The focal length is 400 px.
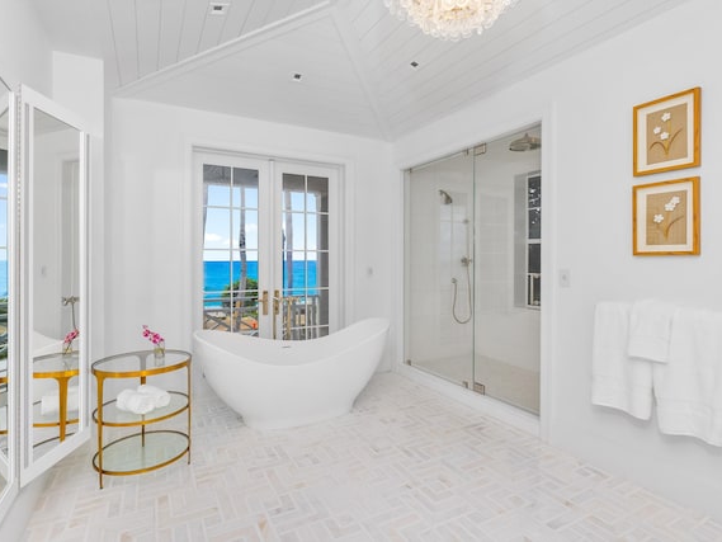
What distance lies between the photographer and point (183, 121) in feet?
10.6

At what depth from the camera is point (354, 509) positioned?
189cm

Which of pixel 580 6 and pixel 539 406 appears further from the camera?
pixel 539 406

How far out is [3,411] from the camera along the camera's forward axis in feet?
4.78

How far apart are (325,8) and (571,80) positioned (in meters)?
1.56

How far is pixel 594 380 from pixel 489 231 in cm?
130

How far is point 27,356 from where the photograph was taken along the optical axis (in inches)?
65.3

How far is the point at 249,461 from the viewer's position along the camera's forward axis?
2.30 metres

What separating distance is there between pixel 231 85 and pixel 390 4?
172cm

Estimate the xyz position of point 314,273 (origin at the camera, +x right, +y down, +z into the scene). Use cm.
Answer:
(-47, 3, 394)

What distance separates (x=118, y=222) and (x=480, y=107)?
2888 mm

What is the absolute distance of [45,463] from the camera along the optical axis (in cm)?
177

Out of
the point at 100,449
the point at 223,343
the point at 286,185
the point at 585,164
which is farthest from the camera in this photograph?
the point at 286,185

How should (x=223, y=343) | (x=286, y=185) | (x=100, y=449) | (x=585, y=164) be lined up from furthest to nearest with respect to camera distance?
(x=286, y=185) → (x=223, y=343) → (x=585, y=164) → (x=100, y=449)

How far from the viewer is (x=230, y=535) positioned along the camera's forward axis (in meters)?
1.69

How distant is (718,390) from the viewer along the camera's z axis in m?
1.74

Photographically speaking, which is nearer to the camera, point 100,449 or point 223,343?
point 100,449

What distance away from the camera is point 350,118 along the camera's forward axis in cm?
365

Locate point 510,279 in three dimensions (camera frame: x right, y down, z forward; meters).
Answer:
(1.10, 0.07, 2.97)

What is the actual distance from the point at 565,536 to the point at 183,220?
10.3 ft

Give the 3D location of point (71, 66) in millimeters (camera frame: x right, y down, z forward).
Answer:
(-1880, -1327, 2529)

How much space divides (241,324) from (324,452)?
158cm
